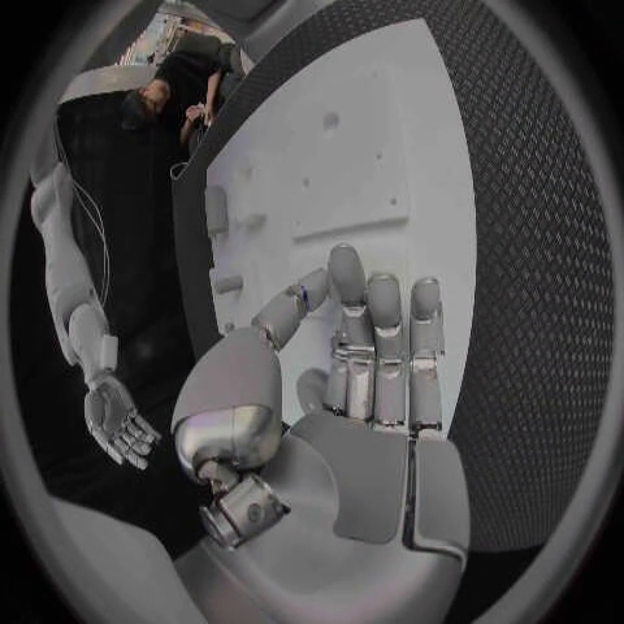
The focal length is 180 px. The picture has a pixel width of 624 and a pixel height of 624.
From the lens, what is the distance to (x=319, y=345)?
192mm

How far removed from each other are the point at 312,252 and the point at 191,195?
410 mm

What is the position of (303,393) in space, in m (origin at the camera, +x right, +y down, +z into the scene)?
(-0.012, 0.078, 0.202)

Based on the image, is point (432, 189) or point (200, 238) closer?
point (432, 189)

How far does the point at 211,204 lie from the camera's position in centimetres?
22.5

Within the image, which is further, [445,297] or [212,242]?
[212,242]

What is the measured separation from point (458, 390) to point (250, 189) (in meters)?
0.27

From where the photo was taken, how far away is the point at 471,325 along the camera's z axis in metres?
0.10

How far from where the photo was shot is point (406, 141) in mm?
102

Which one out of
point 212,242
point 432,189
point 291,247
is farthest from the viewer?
point 212,242

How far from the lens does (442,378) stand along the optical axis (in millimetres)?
122

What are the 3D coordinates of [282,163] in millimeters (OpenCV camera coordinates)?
(-35, -134, 171)

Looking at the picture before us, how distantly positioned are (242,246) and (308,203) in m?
0.13

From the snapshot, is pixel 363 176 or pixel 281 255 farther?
pixel 281 255

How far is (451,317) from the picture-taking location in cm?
11.1

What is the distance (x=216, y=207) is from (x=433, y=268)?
28.5 cm

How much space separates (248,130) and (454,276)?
0.29 m

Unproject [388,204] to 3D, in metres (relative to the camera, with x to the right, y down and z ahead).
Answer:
(0.056, -0.064, 0.116)

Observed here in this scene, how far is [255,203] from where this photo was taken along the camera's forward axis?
185 millimetres

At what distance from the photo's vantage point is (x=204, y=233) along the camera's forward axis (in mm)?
328

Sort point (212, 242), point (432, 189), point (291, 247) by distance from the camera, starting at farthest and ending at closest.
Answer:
1. point (212, 242)
2. point (291, 247)
3. point (432, 189)

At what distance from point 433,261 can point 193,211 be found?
0.49 metres

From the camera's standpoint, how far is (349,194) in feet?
0.43
